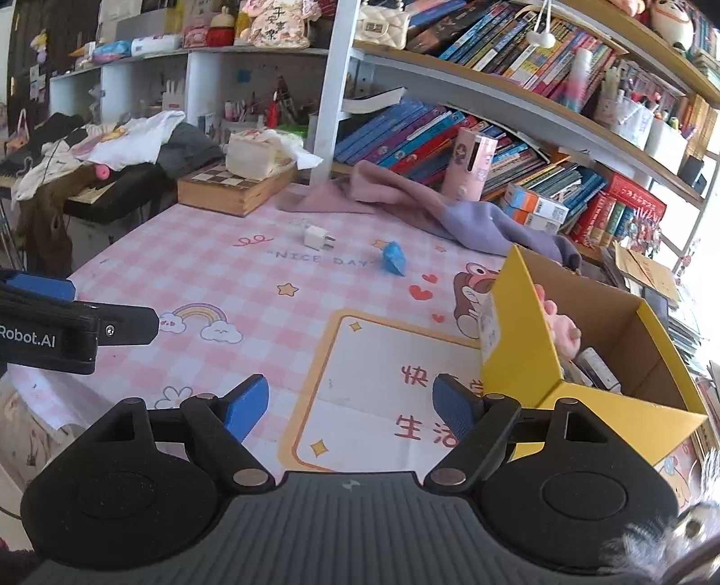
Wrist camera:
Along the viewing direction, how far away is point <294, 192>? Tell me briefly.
Somewhere near 66.1 cm.
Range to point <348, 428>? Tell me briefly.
Depth: 27.5 cm.
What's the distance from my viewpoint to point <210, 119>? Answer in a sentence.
I'd estimate 79.8 cm.
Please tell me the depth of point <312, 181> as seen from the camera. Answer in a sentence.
The camera is 70.0 cm from point <312, 181>.
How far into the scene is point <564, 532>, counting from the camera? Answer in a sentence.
The camera is 3.6 cm from point <564, 532>.
